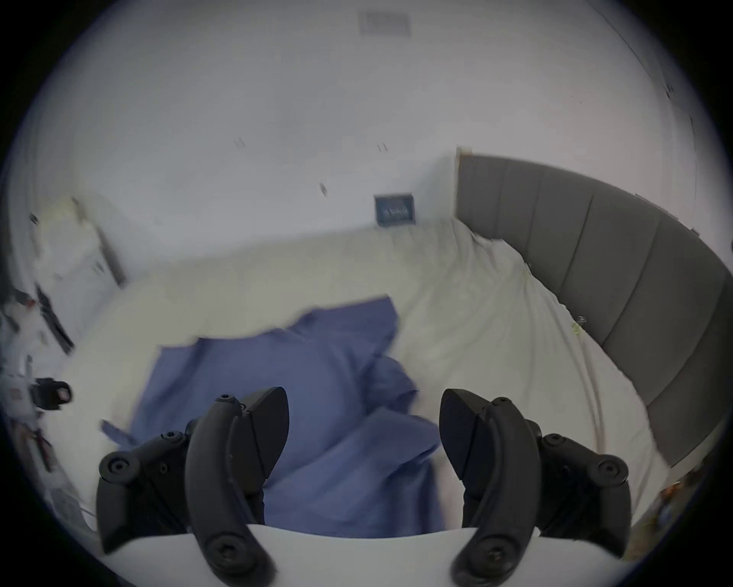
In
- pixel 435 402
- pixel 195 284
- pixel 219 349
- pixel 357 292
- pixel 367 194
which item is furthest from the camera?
pixel 367 194

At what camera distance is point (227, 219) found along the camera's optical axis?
86.5 cm

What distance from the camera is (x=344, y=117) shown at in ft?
2.282

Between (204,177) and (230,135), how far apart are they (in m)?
0.237

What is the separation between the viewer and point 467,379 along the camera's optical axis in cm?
28.8

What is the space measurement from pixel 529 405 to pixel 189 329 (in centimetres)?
73.3

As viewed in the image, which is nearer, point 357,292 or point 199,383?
point 199,383

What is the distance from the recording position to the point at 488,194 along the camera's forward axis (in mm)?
595

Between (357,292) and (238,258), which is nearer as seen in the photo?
(357,292)

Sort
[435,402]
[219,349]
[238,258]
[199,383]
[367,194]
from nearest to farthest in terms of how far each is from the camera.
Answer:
[435,402] < [199,383] < [219,349] < [238,258] < [367,194]

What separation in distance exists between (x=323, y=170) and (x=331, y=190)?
0.317 feet

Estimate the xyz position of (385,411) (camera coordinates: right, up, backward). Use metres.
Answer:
(0.024, -0.147, -0.247)

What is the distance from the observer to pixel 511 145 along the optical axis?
0.777 m

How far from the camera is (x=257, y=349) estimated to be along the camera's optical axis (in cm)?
36.9

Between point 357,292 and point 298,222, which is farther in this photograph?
point 298,222

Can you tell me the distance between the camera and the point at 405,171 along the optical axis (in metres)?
0.856

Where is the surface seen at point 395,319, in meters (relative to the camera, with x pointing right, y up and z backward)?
(0.052, -0.046, -0.384)

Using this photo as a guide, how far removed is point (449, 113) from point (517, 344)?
98.0 centimetres

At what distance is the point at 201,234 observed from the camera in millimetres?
873

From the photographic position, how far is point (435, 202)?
945mm

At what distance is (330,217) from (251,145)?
49.8 cm

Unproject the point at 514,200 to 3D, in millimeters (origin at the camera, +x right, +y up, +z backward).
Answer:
(409, 260, -475)
